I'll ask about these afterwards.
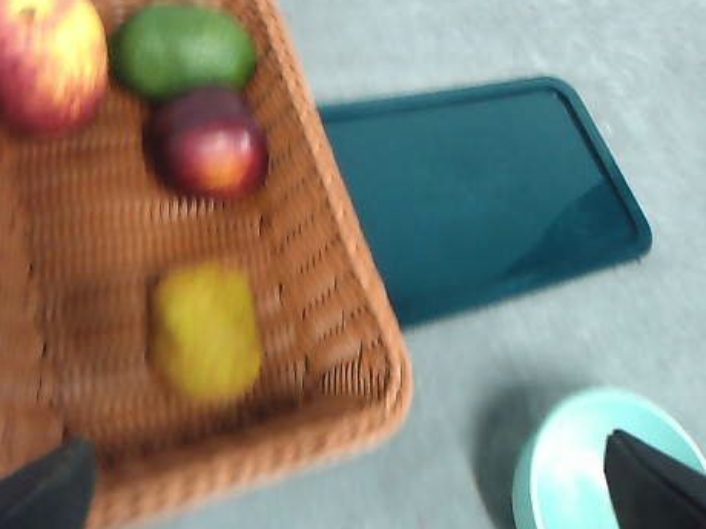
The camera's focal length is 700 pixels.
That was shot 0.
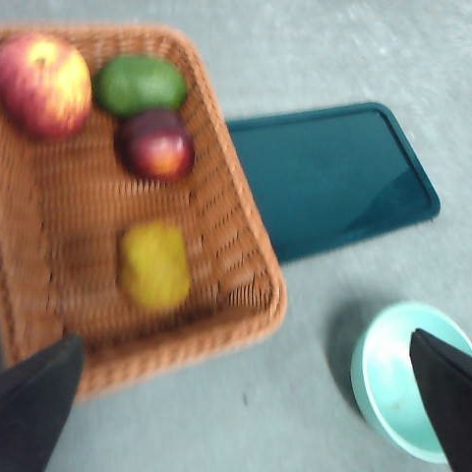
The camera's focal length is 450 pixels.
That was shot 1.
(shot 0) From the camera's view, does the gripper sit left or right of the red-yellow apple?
Right
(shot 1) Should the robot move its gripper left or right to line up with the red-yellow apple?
Left
